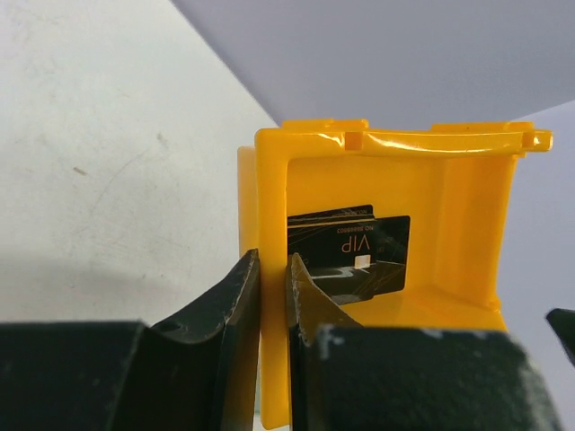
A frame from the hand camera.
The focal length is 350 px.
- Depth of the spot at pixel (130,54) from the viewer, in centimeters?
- It's 41.7 centimeters away.
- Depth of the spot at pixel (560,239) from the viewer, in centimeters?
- It's 74.5 centimeters away.
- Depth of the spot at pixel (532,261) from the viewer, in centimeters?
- It's 76.2 centimeters away.
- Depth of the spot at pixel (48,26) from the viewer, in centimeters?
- It's 32.3 centimeters away.
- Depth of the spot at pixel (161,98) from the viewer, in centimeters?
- It's 44.7 centimeters away.
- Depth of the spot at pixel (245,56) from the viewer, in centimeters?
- It's 65.8 centimeters away.
